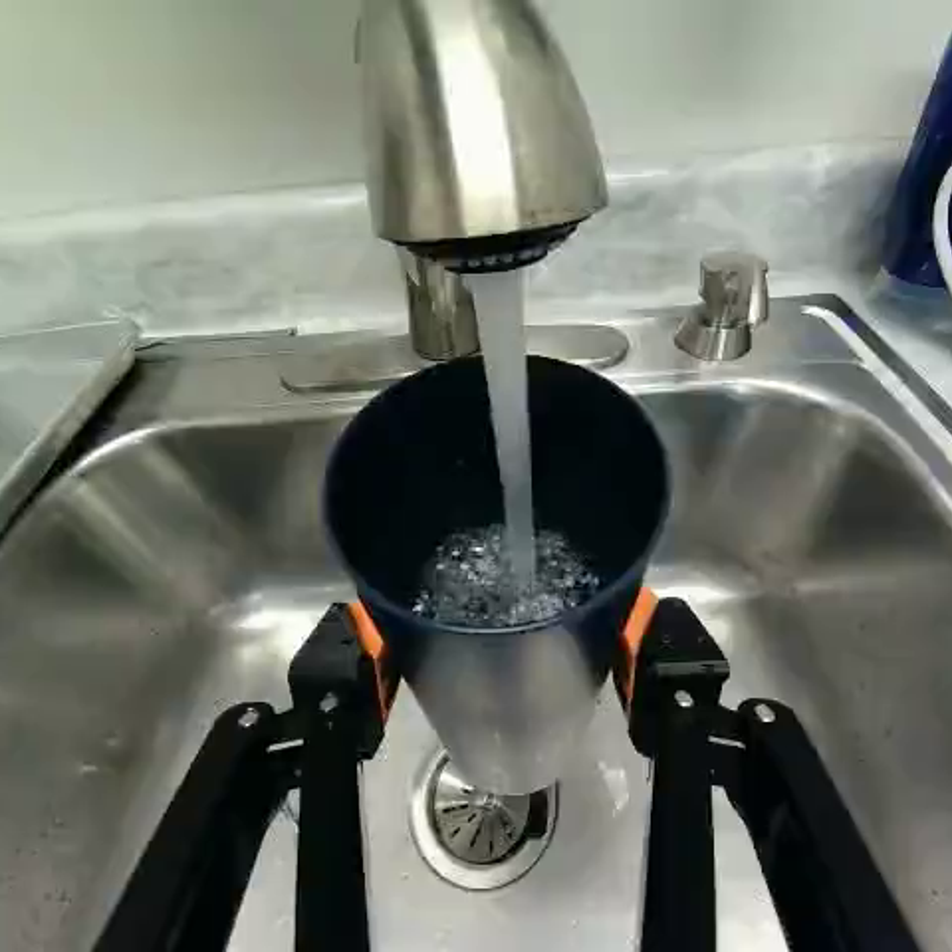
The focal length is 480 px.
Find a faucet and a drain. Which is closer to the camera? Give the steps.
Faucet: pixel (486, 167), depth: about 9.2 cm
Drain: pixel (480, 837), depth: about 34.9 cm
Compare the depths: 9.2 < 34.9
Closer: faucet
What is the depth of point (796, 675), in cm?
36.8
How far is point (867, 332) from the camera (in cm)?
34.8
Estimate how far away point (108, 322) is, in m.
0.405
